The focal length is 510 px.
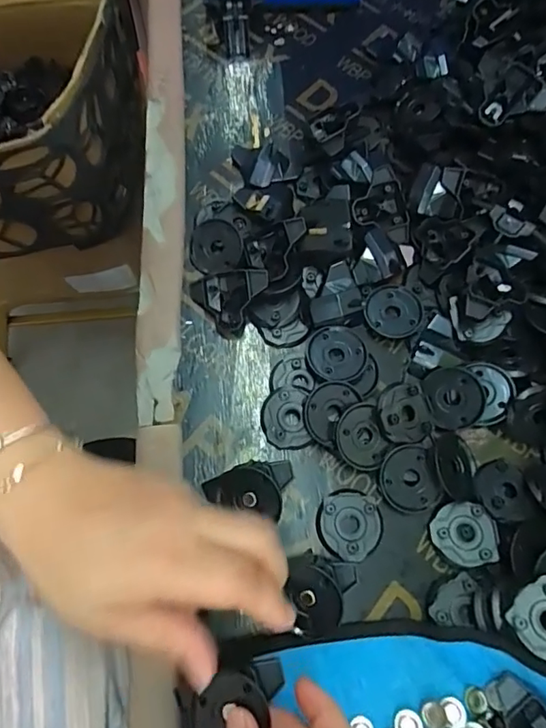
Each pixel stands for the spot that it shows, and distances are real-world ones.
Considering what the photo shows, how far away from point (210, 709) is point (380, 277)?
285 mm

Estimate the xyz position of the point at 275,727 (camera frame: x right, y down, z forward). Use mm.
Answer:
(1, 184, 276)

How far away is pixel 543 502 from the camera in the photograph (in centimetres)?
33.0

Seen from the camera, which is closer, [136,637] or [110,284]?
[136,637]

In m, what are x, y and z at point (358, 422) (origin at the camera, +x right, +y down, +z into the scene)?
(0.057, 0.038, 0.346)

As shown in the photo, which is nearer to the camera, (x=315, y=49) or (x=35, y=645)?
(x=35, y=645)

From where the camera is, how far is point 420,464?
0.345 metres

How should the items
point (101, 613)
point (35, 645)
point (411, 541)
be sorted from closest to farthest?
1. point (101, 613)
2. point (35, 645)
3. point (411, 541)

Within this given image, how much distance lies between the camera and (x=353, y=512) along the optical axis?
0.341 metres

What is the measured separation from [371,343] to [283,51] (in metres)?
0.298

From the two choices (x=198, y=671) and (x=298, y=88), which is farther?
(x=298, y=88)

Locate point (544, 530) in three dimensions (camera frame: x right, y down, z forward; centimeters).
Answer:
(17.0, 10.3, 33.3)

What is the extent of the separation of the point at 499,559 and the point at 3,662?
0.931 feet

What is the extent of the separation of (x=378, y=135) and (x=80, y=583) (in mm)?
387

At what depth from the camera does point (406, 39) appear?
0.429 meters

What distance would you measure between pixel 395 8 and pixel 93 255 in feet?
1.321

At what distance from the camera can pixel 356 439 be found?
0.346 meters

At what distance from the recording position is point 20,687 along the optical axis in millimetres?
267

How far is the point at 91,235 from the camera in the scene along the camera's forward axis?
20.73 inches

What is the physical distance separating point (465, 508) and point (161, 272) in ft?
0.891

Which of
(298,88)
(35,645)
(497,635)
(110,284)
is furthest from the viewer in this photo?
(110,284)

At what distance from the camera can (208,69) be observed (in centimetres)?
44.8

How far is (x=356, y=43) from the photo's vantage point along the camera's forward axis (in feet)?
1.502
